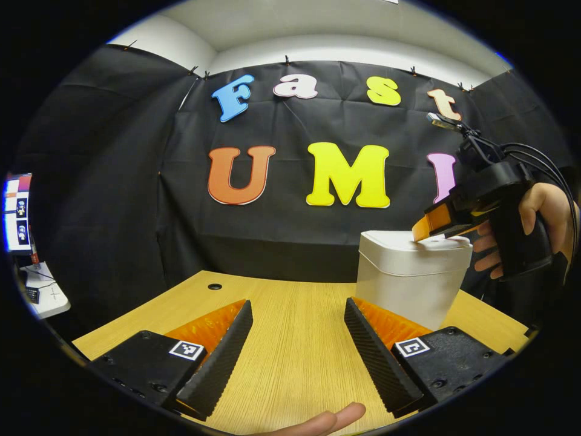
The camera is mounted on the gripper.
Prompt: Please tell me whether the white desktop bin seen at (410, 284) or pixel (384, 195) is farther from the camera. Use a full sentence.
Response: Of the white desktop bin seen at (410, 284) and pixel (384, 195), the camera is farther from pixel (384, 195).

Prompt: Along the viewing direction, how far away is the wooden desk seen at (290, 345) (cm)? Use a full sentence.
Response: The distance between the lens and the wooden desk seen at (290, 345) is 32.7cm.

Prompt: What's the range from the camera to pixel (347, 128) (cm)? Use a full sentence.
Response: From the lens, pixel (347, 128) is about 73.8cm away.

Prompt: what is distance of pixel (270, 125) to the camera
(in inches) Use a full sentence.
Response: Relative to the camera, pixel (270, 125) sits at a depth of 29.7in.

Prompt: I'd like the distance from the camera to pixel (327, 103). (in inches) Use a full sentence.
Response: The camera sees pixel (327, 103) at a depth of 29.1in.

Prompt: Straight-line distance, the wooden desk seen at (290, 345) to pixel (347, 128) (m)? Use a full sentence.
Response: The actual distance between the wooden desk seen at (290, 345) and pixel (347, 128) is close to 0.895m.

